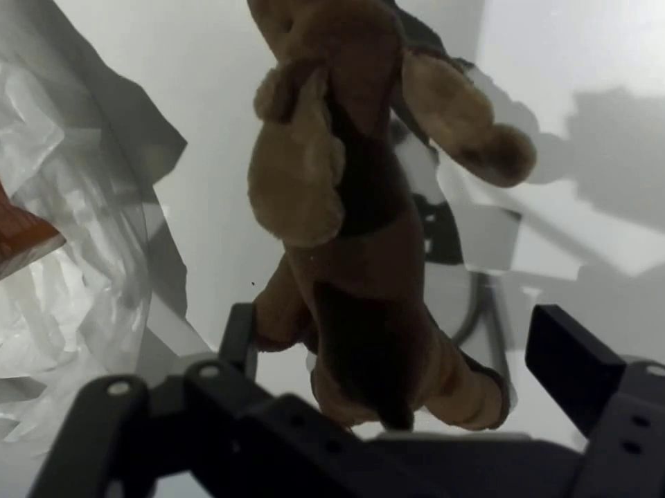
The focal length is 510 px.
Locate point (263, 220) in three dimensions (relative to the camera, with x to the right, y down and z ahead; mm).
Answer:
(-23, -9, 167)

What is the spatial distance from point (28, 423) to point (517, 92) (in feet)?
1.05

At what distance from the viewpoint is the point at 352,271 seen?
7.38 inches

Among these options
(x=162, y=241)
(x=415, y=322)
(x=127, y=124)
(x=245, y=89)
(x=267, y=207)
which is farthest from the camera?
(x=162, y=241)

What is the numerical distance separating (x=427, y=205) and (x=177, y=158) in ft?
0.44

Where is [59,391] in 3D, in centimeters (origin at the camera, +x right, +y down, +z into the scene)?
(-15.9, 8.3, 28.6)

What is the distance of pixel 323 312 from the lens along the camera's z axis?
19.6 cm

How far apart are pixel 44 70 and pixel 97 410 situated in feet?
0.64

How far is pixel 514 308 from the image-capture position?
0.26 meters

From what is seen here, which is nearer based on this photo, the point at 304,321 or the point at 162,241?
the point at 304,321

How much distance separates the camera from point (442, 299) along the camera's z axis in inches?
10.47

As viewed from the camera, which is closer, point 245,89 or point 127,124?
point 245,89

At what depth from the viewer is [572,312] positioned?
0.822ft

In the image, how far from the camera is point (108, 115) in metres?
0.27

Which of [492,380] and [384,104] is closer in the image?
[384,104]

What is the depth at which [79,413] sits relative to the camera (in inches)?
3.77

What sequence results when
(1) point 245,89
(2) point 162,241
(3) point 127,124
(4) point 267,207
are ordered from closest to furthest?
(4) point 267,207 → (1) point 245,89 → (3) point 127,124 → (2) point 162,241

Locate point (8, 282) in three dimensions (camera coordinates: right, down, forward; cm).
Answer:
(-20.4, 2.1, 30.8)

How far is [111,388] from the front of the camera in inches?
4.02

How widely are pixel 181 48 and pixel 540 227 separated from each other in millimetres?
190

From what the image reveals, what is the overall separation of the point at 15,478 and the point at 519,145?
51.3 centimetres

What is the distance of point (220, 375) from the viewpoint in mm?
112

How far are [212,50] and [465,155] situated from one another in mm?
139
